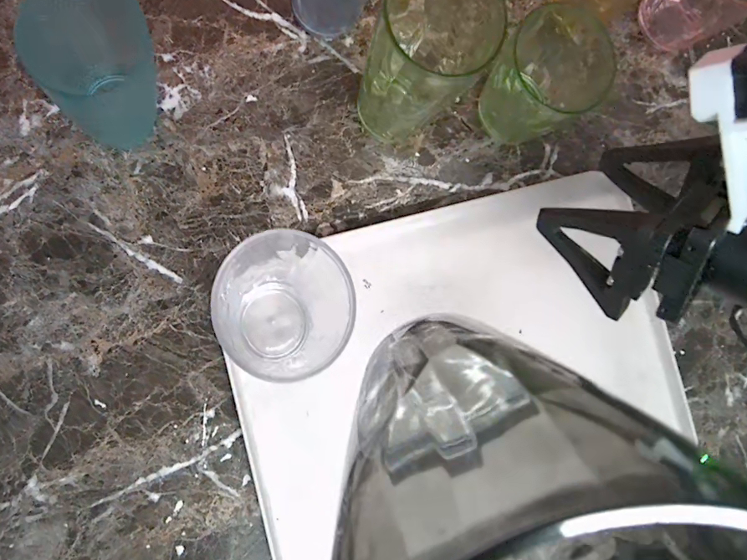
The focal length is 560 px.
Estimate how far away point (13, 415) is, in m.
0.43
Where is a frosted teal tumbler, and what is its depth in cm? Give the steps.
Position in the image: (85, 46)
Edge pixels: (51, 98), (143, 16)
Size in the image = sqrt((143 - 51)^2 + (98 - 16)^2) = 123 px
Actual size: about 7.5 cm
Depth = focal length * actual size / size in the image = 560 * 7.5 / 123 = 34.1 cm
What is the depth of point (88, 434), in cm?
43.3
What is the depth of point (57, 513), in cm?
42.4
